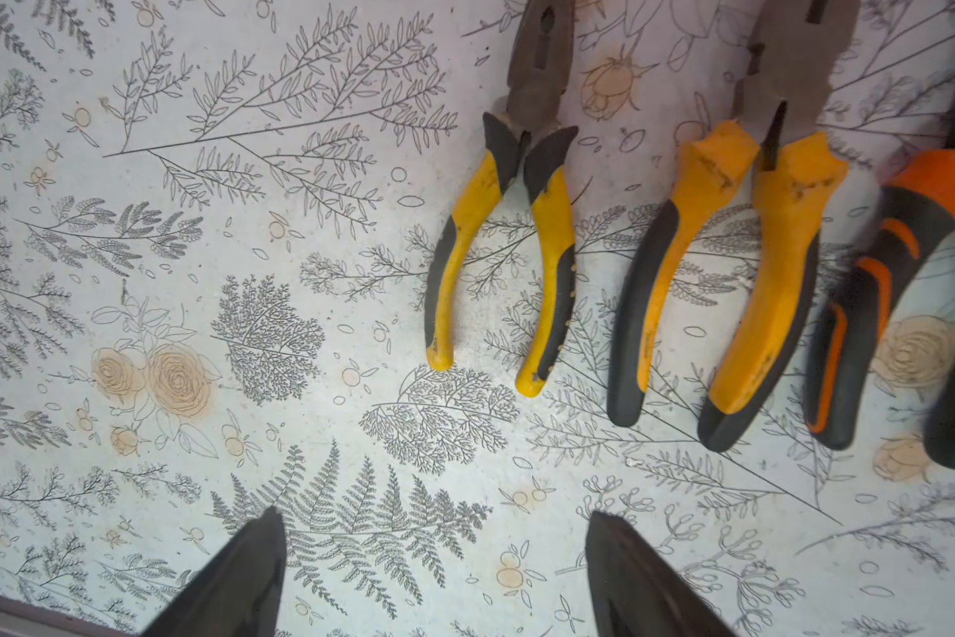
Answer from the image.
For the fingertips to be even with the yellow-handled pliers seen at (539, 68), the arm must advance 10.6 cm.
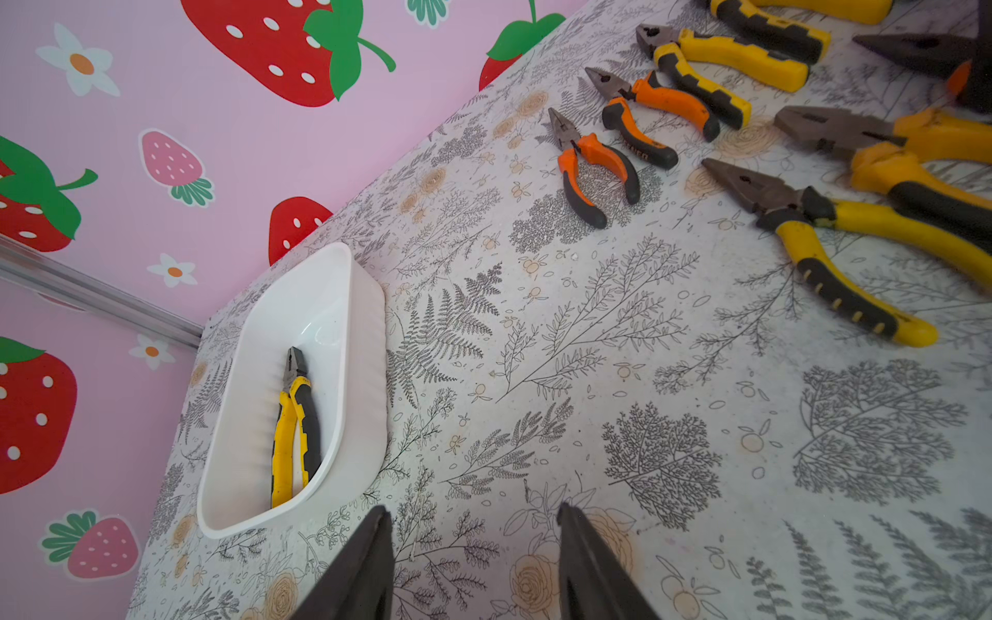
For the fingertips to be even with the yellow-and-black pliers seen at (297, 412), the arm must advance 20.2 cm.
